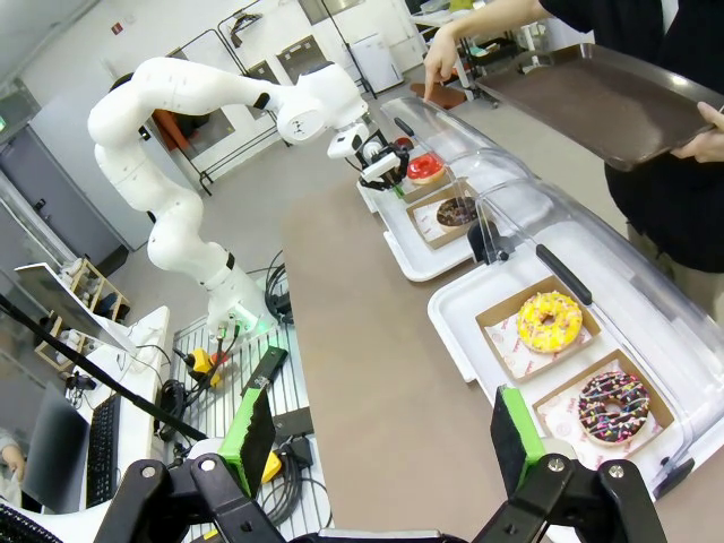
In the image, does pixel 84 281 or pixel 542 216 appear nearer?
pixel 542 216

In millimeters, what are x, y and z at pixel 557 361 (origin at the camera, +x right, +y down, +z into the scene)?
(262, 109, 506)

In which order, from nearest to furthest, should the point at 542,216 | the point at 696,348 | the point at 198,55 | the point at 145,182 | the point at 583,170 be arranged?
the point at 696,348
the point at 542,216
the point at 145,182
the point at 583,170
the point at 198,55

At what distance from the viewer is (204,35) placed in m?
3.284

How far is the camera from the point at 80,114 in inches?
128.77

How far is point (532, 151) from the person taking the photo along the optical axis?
2.296m

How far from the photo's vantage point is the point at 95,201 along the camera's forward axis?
3835 mm

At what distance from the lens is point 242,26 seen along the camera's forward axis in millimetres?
3329

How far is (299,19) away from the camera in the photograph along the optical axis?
136.12 inches

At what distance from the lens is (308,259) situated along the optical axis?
955 mm

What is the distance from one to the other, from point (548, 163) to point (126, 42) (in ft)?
12.769

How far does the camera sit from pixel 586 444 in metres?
0.418

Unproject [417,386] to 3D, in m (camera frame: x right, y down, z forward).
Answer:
(0.082, 0.160, 0.604)

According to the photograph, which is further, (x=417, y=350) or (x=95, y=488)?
(x=95, y=488)

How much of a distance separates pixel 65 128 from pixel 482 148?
442.6cm

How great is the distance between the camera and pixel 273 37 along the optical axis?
350.7 centimetres

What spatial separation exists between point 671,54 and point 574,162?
1.964 metres

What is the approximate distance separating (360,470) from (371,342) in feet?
0.749

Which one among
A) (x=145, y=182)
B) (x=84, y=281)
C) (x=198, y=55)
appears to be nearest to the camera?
(x=145, y=182)

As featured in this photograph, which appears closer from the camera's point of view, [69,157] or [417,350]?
[417,350]

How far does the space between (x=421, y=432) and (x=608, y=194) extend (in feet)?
6.105

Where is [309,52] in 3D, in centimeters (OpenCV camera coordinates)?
(-54.8, -230.7, 369.4)

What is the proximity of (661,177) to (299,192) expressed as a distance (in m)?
2.866
